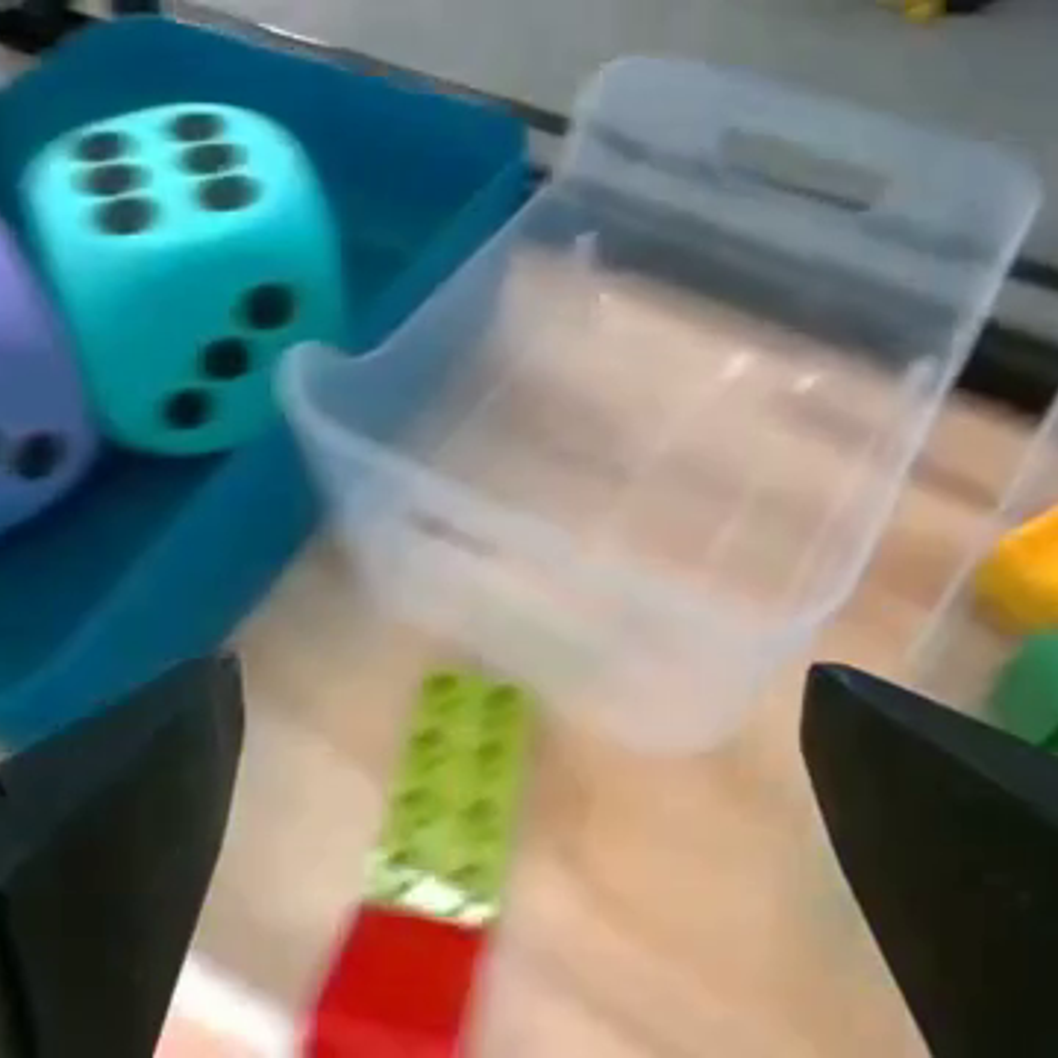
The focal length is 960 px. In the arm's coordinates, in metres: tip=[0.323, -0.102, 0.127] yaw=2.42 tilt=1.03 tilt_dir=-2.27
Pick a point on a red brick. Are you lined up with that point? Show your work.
Red brick: pixel (383, 985)
Going straight down, the gripper lands at: (505, 996)
Error right in the picture ≈ -0.028 m
Error up in the picture ≈ 0.001 m
Picture right, in the arm's axes = (cos(yaw), sin(yaw)) = (cos(2.42), sin(2.42)) = (-0.751, 0.661)
Picture up, in the arm's axes = (-sin(yaw), cos(yaw)) = (-0.661, -0.751)
Move = error right × picture right + error up × picture up = -0.028 × (-0.751, 0.661) + 0.001 × (-0.661, -0.751) = (0.020, -0.019) m
Target = tip + move = (0.323, -0.102) + (0.020, -0.019) = (0.343, -0.121) m
Distance to move = √(0.020² + (-0.019)²) = 0.028 m
Lined up (within 0.02 m)? 0.028 ≥ 0.02, so no
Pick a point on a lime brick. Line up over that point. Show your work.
Lime brick: pixel (451, 792)
Going straight down, the gripper lands at: (505, 996)
Error right in the picture ≈ -0.013 m
Error up in the picture ≈ 0.048 m
Picture right, in the arm's axes = (cos(yaw), sin(yaw)) = (cos(2.42), sin(2.42)) = (-0.751, 0.661)
Picture up, in the arm's axes = (-sin(yaw), cos(yaw)) = (-0.661, -0.751)
Move = error right × picture right + error up × picture up = -0.013 × (-0.751, 0.661) + 0.048 × (-0.661, -0.751) = (-0.022, -0.045) m
Target = tip + move = (0.323, -0.102) + (-0.022, -0.045) = (0.301, -0.147) m
Distance to move = √((-0.022)² + (-0.045)²) = 0.050 m
Lined up to begin with (within 0.02 m)? 0.050 ≥ 0.02, so no
